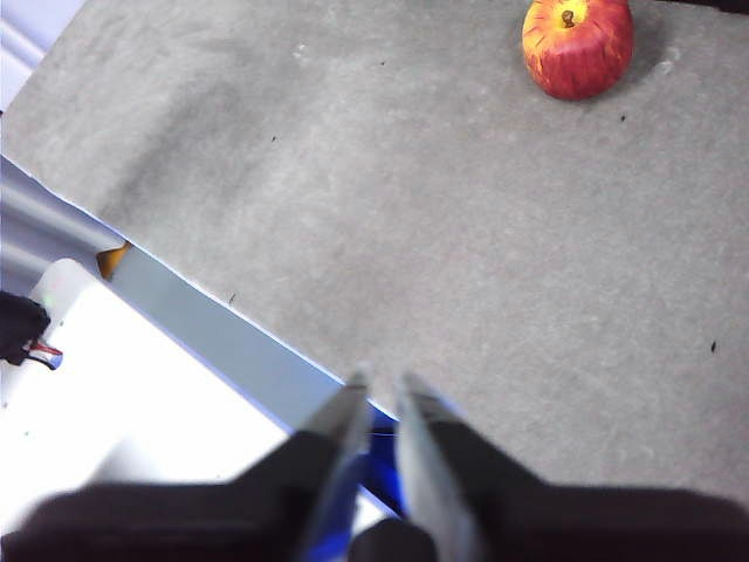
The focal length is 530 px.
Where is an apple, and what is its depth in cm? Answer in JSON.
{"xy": [578, 41], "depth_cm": 33.1}
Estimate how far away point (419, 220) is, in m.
0.40
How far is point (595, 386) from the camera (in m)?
0.31
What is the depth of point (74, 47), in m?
0.72
